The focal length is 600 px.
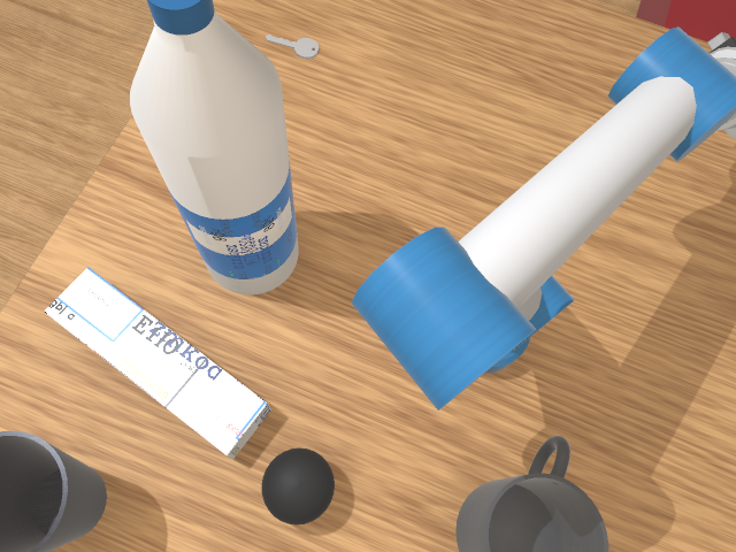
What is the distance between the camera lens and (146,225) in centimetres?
57.3

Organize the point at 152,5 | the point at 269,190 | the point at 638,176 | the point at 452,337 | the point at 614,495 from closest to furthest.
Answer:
the point at 452,337 < the point at 152,5 < the point at 638,176 < the point at 269,190 < the point at 614,495

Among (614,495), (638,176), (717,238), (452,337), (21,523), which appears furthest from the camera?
(717,238)

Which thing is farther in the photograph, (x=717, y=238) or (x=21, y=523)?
(x=717, y=238)

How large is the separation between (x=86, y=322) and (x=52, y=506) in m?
0.146

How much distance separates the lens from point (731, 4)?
1254 mm

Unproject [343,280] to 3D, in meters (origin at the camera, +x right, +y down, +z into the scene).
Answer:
(-0.023, 0.004, 0.566)

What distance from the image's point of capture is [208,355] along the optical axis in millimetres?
532

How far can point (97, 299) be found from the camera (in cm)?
50.7

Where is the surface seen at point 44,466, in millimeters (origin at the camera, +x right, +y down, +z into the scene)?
(-251, 148, 468)

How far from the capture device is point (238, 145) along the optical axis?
0.340 m

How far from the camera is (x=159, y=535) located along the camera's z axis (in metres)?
0.478

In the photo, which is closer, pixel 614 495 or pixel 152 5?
pixel 152 5

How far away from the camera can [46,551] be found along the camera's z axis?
0.398m

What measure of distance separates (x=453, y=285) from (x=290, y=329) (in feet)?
1.028

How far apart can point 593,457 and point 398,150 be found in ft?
1.133

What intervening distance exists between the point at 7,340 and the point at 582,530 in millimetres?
496

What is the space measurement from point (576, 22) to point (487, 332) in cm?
58.6

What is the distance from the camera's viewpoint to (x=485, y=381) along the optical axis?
540 mm

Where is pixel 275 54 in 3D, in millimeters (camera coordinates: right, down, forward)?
(-101, -241, 656)

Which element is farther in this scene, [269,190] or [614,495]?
[614,495]

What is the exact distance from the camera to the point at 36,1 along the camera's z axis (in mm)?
1466

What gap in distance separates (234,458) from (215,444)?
0.122ft
